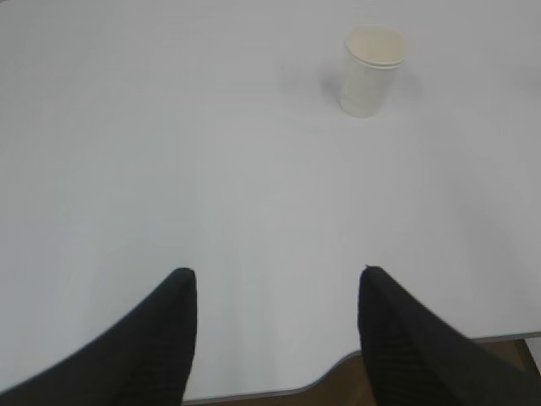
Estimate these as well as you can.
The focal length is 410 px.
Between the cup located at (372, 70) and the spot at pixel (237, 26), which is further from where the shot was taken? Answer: The spot at pixel (237, 26).
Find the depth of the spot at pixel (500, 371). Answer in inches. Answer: 3 inches.
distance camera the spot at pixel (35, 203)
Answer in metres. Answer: 0.43 metres.
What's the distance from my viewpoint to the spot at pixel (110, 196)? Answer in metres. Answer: 0.43 metres.
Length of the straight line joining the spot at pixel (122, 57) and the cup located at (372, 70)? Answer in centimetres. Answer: 34 centimetres.
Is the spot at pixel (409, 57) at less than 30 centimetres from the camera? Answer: No.
